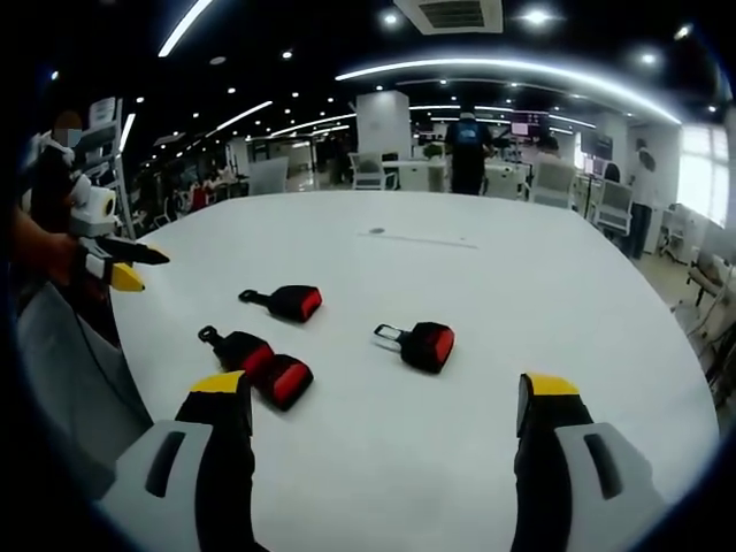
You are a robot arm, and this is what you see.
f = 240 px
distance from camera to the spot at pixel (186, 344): 11 inches
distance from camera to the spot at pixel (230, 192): 163 inches
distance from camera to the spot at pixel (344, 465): 6 inches
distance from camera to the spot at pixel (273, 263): 21 inches
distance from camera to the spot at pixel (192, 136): 169 inches
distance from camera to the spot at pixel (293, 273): 19 inches
